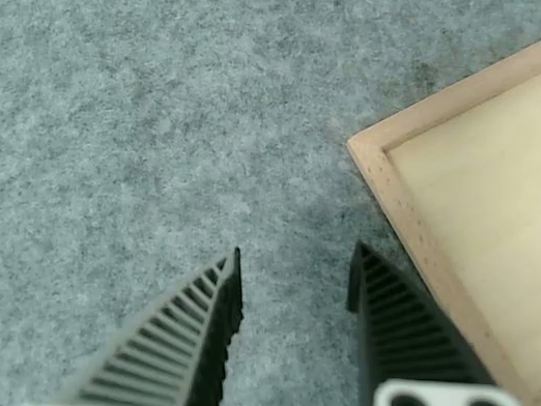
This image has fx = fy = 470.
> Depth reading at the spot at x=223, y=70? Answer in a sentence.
The depth is 0.204 metres.
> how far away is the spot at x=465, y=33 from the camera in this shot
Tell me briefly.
0.192 metres or so.
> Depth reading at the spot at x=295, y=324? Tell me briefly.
Maybe 0.172 metres.
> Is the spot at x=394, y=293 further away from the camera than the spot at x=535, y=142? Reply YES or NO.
NO
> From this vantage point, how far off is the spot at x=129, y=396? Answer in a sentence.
That's 0.079 metres.
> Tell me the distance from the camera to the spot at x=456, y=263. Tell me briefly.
Approximately 0.167 metres.
